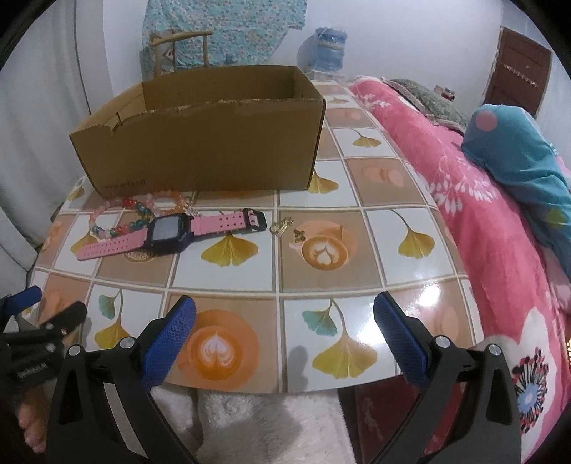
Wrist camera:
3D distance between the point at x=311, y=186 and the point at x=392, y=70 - 215.2 centimeters.
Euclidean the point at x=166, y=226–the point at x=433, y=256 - 29.3 centimeters.
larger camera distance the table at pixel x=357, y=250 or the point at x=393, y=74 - The point at x=393, y=74.
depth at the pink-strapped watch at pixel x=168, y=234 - 20.0 centimeters.
